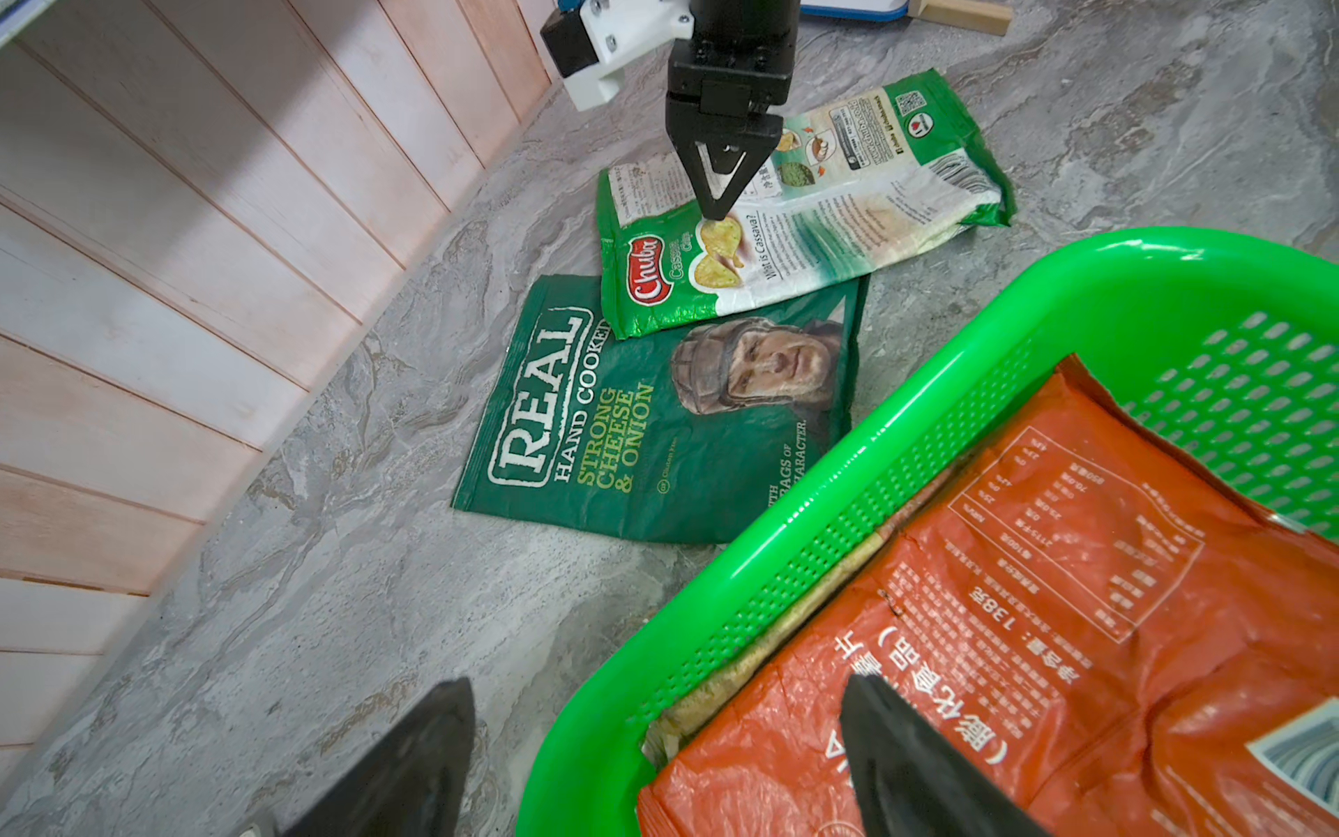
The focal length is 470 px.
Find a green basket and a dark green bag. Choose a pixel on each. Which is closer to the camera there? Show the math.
Green basket: at (1197, 318), depth ≈ 19.9 cm
Dark green bag: at (653, 437), depth ≈ 30.6 cm
Depths: 19.9 < 30.6
Answer: green basket
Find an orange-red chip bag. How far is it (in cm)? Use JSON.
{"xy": [1095, 614], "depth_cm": 18.6}
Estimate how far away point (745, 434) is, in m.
0.281
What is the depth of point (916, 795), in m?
0.070
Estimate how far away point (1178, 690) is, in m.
0.171
